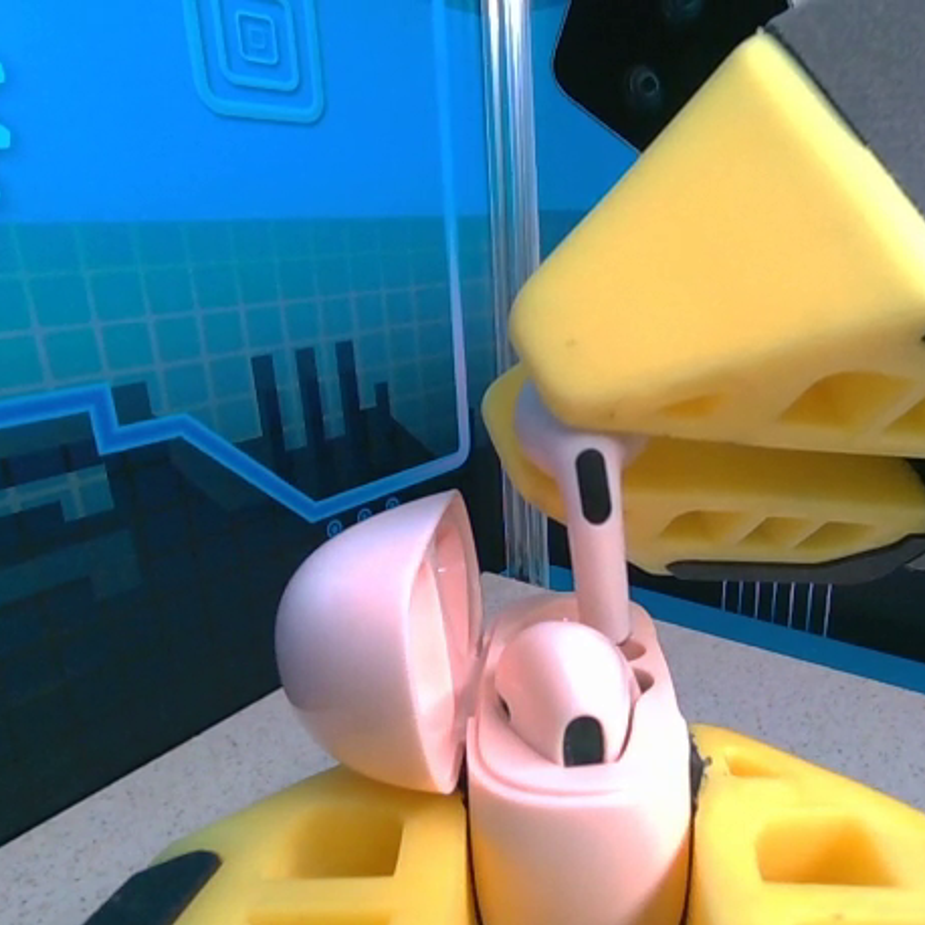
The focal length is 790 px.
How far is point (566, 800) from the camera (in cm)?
6.2
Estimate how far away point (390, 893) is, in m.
0.062
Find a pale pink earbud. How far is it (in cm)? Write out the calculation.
Pixel: (564, 681)
Edges: (565, 623), (565, 764)
Apparent size = 764 - 623 = 141 px
True size ≈ 1.2 cm
Distance from the camera = focal length × true size / apparent size = 790 × 1.2 / 141 = 6.7 cm
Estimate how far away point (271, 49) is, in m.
0.612
